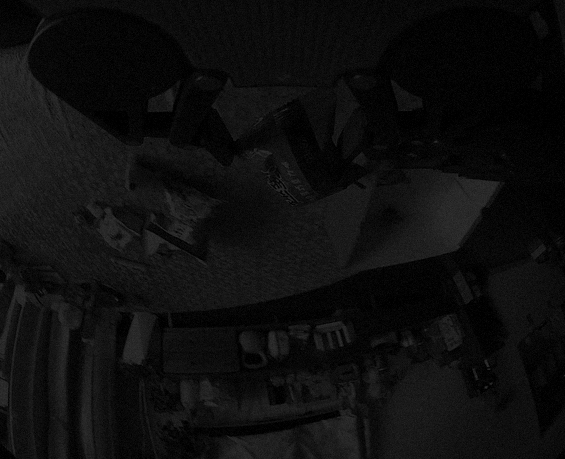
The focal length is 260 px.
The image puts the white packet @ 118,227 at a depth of 36.3 centimeters.
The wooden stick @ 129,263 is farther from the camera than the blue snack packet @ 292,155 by 34.6 centimeters.
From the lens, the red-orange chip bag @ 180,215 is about 34.9 centimeters away.
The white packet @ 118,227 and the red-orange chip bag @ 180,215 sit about 12.4 centimeters from each other.
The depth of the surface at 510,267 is 242.8 centimeters.
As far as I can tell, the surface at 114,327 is 151.0 centimeters from the camera.
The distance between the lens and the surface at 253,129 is 12.6 centimeters.
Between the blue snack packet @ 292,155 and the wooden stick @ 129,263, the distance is 48.9 centimeters.
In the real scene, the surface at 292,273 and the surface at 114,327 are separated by 166.9 centimeters, point to point.
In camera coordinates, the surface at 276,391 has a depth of 159.9 centimeters.
